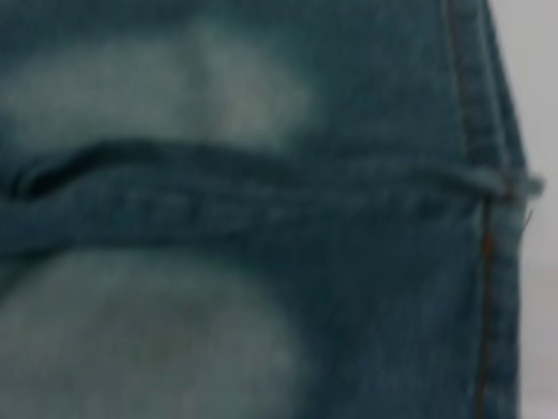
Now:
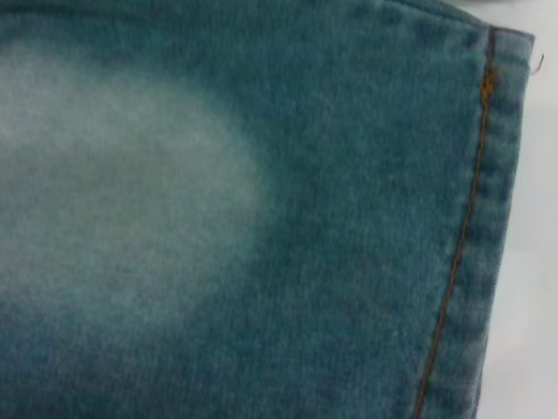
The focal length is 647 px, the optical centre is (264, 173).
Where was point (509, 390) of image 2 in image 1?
out of view
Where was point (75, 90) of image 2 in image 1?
[124, 292]
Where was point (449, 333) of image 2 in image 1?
out of view
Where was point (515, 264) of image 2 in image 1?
out of view
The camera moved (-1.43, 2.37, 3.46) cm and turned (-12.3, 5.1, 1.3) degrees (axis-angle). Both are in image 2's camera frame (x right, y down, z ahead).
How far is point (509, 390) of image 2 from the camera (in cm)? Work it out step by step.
Same point in image 1: out of view, so can't triangulate
Depth by eye ≈ 20.9 cm
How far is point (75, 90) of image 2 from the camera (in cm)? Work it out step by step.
Same point in image 1: (124, 292)
Lens distortion: small
Corrected for the turn = (124, 292) rotated by (12.3, -5.1, -1.3) degrees = (66, 157)
Parallax in y = 157 - 90 = 67 px
Pixels from centre = 157 - 173 = -16 px
Depth = (focal length * move down - pixels from centre * move ahead) / parallax = (647 * 2.37 - (-16) * 3.46) / 67 = (1533.39 - (-55.36)) / 67 = 1588.75 / 67 = 23.7 cm
